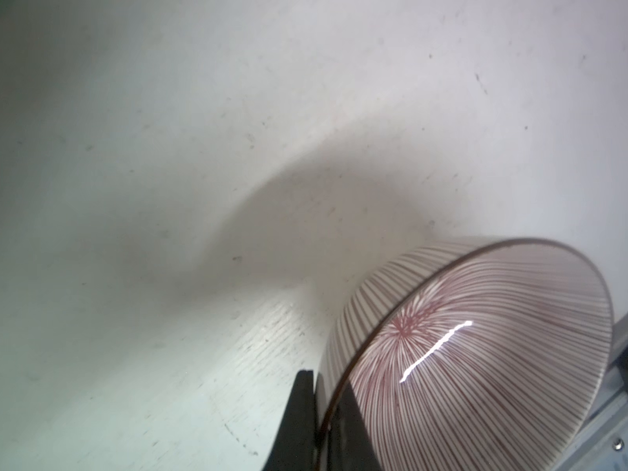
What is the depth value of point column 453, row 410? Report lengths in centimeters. around 13 cm
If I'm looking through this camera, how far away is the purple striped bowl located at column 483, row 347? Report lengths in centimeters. around 13 cm
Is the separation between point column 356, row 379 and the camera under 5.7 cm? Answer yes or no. no
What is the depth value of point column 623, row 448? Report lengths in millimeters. around 207 mm
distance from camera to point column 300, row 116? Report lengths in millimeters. around 106 mm
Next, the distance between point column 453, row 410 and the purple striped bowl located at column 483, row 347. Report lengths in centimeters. around 3 cm
